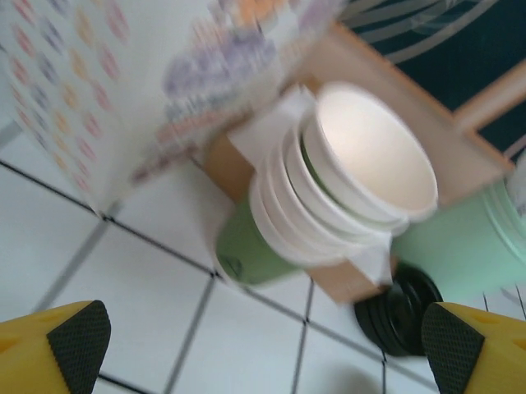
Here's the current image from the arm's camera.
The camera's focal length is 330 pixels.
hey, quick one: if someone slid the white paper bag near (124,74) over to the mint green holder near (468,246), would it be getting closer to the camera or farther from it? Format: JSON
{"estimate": "farther"}
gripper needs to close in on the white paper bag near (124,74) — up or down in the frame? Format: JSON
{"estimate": "up"}
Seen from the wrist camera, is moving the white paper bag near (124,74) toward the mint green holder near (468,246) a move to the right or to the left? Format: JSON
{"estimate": "right"}
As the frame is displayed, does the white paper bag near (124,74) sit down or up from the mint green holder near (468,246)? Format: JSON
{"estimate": "up"}
